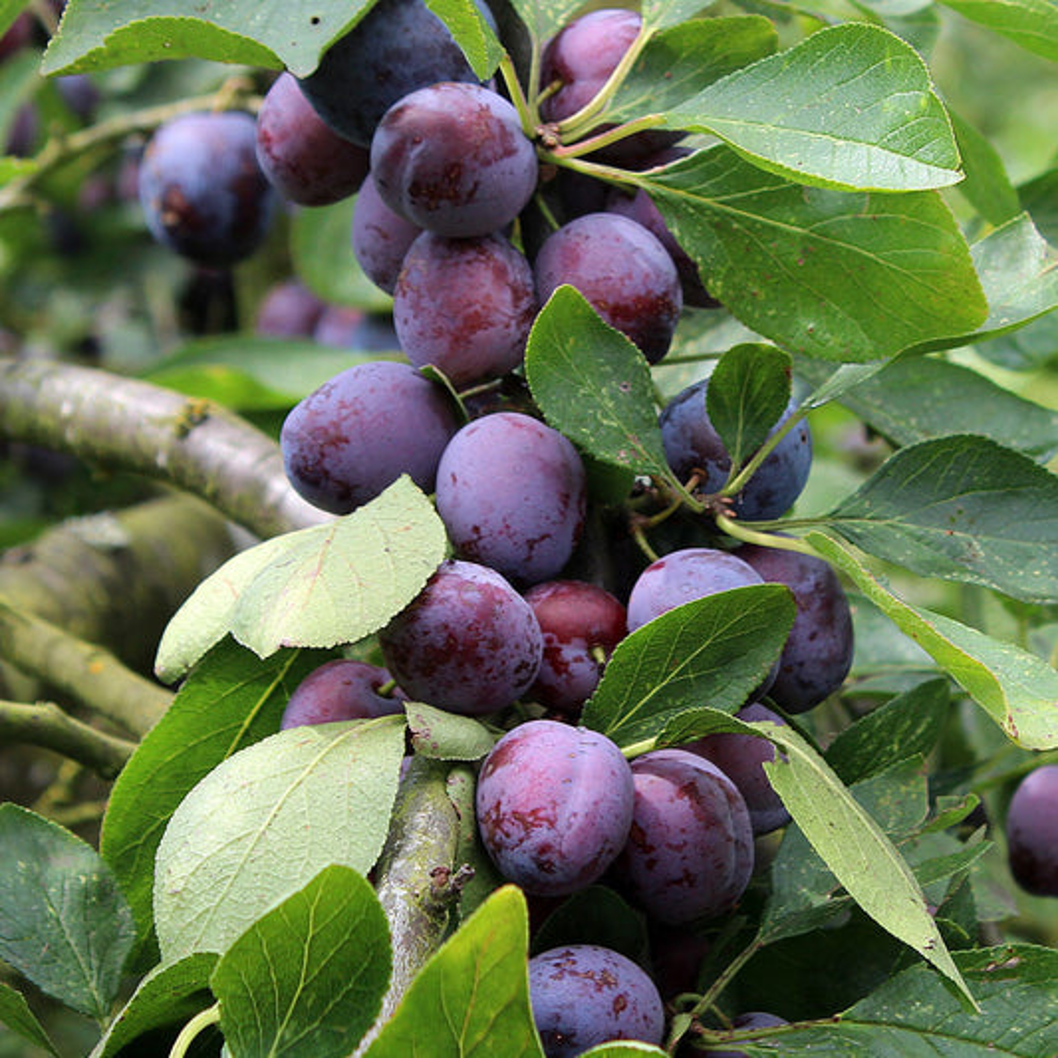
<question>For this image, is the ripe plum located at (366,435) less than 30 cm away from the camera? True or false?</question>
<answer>False</answer>
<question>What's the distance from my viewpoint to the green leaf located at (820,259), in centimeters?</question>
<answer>Its depth is about 42.5 cm.</answer>
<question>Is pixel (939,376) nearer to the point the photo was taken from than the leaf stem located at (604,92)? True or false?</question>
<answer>False</answer>
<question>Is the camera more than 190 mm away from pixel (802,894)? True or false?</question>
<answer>True</answer>
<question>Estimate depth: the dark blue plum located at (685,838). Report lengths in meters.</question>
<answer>0.377 m or so.</answer>
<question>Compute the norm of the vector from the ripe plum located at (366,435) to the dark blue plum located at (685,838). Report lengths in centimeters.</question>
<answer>10.9 cm</answer>
